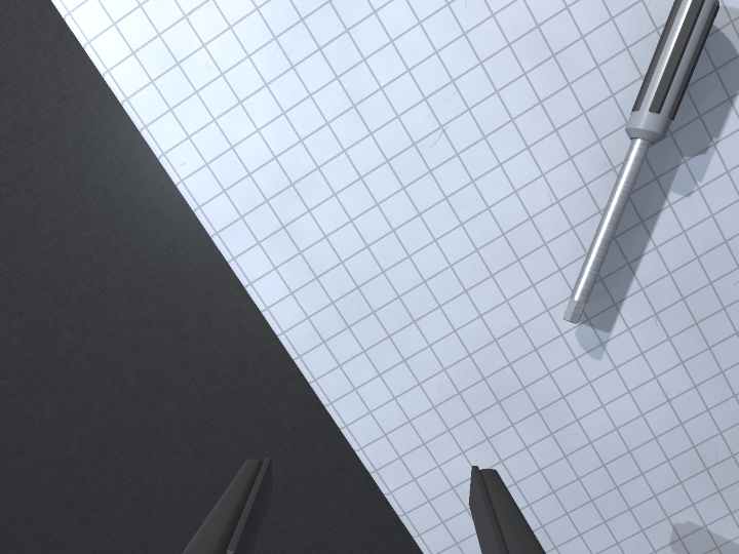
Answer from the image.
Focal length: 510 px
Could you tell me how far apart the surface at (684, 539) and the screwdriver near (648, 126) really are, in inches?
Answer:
7.9
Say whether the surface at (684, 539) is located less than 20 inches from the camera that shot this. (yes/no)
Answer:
Yes.
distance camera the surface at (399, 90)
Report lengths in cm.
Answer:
21.7
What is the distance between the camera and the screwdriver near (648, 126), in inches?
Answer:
8.0
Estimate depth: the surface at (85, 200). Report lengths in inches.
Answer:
33.9
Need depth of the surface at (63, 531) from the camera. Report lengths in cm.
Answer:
97.0
